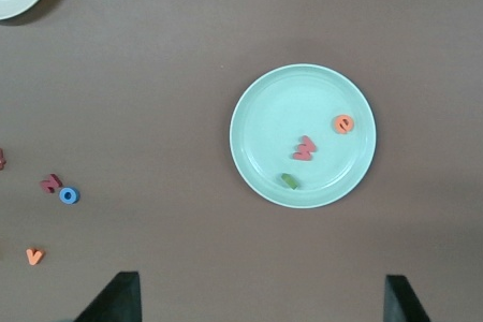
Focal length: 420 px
the blue plate breadth ... 197 mm.
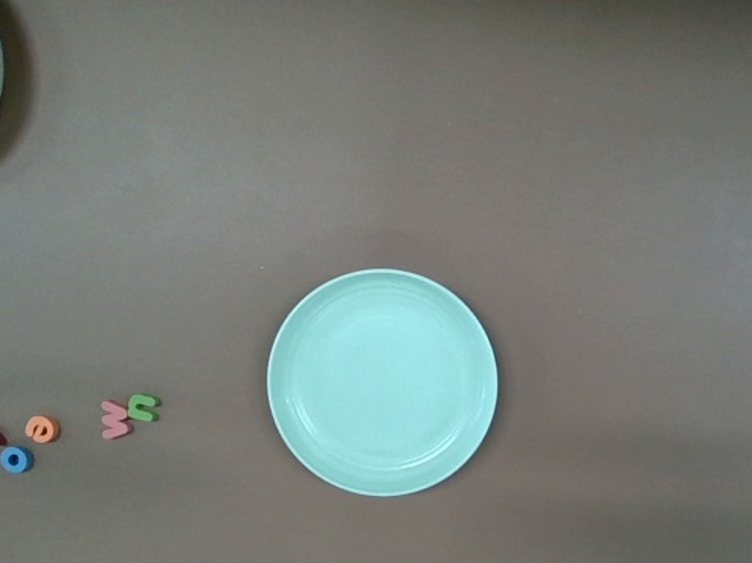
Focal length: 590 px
the green plate breadth ... 198 mm.
